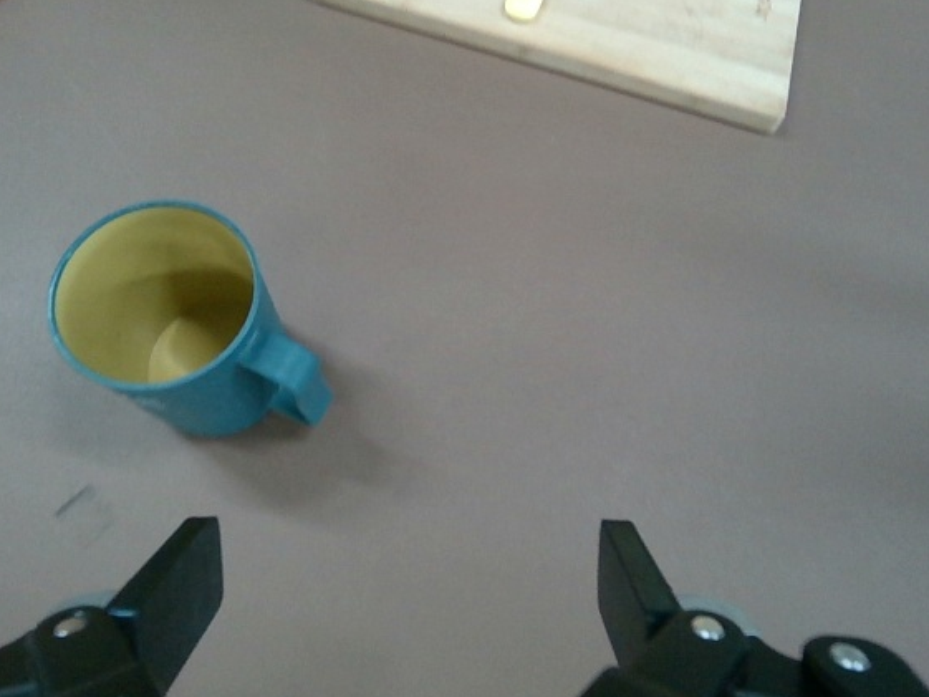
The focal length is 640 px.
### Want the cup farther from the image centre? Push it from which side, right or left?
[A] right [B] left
[A]

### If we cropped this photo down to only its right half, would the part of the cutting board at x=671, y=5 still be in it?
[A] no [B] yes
[B]

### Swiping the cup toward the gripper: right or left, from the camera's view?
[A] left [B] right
[B]

